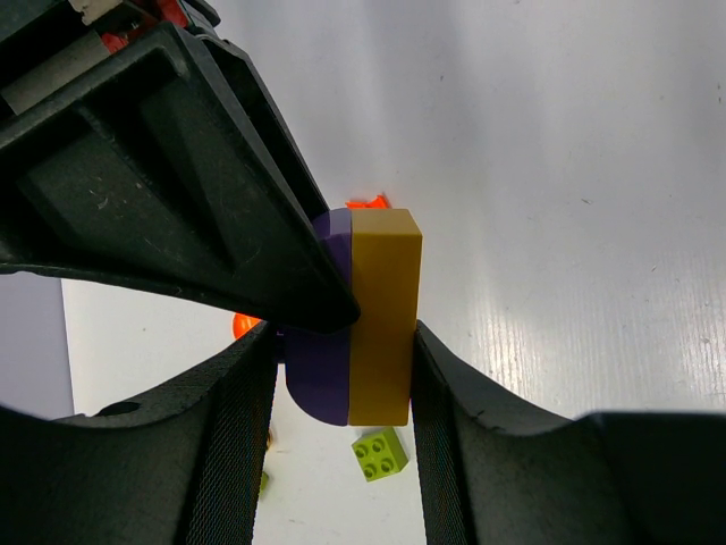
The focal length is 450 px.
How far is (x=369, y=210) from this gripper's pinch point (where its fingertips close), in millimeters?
40

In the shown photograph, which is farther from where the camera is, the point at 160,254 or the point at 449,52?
the point at 449,52

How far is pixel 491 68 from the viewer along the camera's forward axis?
31.2 cm

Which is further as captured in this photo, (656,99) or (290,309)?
(656,99)

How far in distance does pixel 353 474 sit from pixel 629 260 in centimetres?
26.8

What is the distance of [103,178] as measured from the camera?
3.98 inches

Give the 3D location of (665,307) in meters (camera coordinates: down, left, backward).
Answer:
(0.020, -0.188, -0.272)

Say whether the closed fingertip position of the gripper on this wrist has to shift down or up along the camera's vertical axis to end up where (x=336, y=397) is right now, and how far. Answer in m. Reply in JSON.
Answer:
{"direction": "down", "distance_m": 0.021}

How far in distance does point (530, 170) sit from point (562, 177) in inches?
0.83

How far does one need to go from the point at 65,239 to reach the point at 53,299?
53.5cm

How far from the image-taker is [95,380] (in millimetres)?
525

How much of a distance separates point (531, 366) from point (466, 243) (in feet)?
0.319

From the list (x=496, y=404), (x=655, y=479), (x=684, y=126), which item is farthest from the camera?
(x=684, y=126)

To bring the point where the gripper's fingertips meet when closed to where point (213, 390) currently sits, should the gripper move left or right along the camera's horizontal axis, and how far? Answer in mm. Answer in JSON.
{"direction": "left", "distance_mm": 23}

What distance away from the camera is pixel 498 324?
1.040ft

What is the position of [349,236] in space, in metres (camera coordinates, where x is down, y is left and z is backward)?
(-0.011, 0.003, -0.122)

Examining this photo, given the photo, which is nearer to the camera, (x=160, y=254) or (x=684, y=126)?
(x=160, y=254)

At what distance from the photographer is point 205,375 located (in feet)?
0.312

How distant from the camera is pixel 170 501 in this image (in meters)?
0.066

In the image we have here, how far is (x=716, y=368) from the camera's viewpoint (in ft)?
0.860

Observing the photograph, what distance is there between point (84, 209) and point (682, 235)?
0.307 m

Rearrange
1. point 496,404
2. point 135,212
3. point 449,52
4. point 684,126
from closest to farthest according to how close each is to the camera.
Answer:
point 496,404 < point 135,212 < point 684,126 < point 449,52

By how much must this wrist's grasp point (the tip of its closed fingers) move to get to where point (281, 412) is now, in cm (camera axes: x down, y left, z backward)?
(10.8, 6.7, -25.5)

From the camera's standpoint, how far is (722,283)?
0.259 meters

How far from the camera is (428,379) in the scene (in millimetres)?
105

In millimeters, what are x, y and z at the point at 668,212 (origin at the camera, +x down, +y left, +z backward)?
(-38, -188, -269)

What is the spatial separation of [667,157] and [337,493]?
35.3 centimetres
